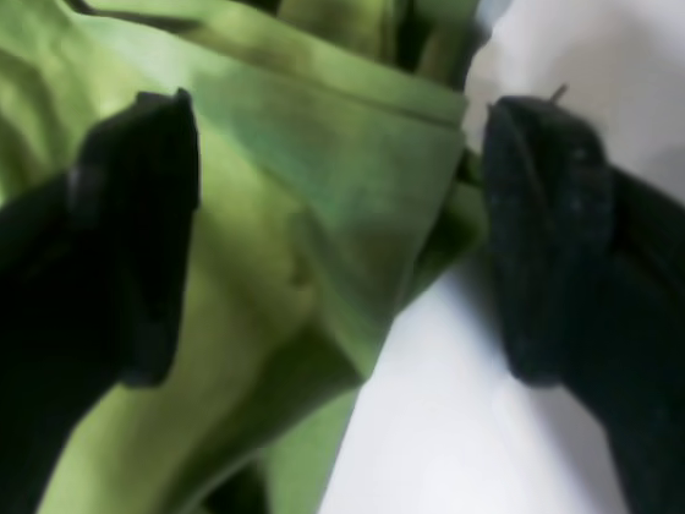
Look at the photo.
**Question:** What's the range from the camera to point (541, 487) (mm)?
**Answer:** 162

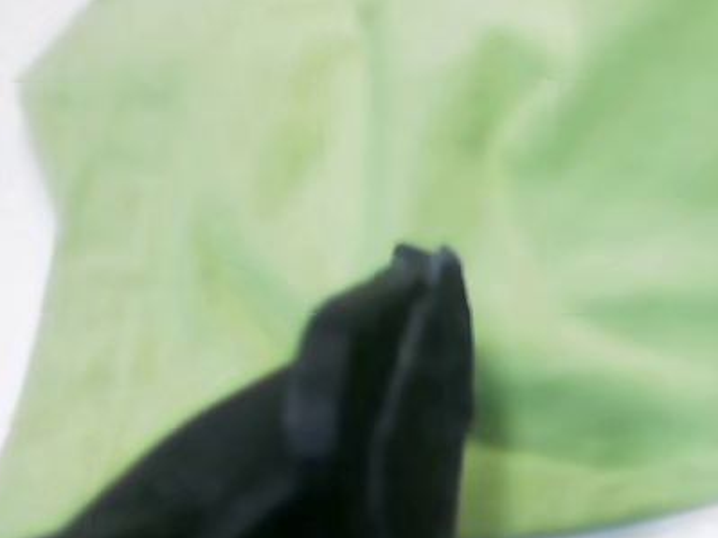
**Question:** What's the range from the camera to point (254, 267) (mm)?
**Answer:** 201

